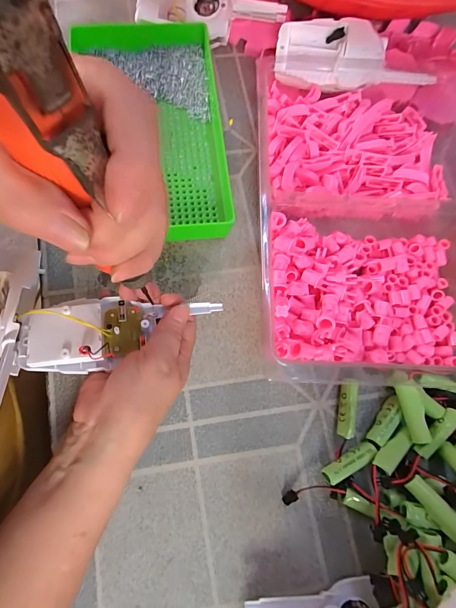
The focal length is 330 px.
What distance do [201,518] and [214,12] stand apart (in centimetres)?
51.3

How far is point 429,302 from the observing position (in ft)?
1.12

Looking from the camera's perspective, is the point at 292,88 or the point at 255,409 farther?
the point at 292,88

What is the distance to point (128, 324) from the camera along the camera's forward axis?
0.28m

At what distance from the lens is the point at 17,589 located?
7.46 inches

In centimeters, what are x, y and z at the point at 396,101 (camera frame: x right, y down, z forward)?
(18.3, -22.4, 40.6)

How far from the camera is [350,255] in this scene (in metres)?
0.34

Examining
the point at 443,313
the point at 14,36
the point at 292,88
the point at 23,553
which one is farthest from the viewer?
the point at 292,88

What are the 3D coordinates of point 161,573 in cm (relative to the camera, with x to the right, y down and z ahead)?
(-5.4, 21.6, 25.3)

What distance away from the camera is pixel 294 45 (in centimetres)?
37.7

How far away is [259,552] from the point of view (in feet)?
0.89

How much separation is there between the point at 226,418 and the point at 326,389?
9.7 centimetres

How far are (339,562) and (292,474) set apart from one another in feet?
0.24

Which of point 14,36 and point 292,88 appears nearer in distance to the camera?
point 14,36

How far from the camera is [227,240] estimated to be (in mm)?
348

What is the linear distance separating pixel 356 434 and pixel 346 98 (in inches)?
13.29

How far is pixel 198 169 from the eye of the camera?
35.2 centimetres

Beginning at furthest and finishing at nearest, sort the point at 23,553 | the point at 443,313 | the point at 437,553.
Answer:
the point at 443,313, the point at 437,553, the point at 23,553

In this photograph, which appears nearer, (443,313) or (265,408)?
(265,408)

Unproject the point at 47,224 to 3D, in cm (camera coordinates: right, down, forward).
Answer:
(-6.9, -3.0, 12.1)

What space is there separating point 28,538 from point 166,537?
0.11 meters

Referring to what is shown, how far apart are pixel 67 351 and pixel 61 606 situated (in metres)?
0.17

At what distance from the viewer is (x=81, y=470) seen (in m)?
0.21
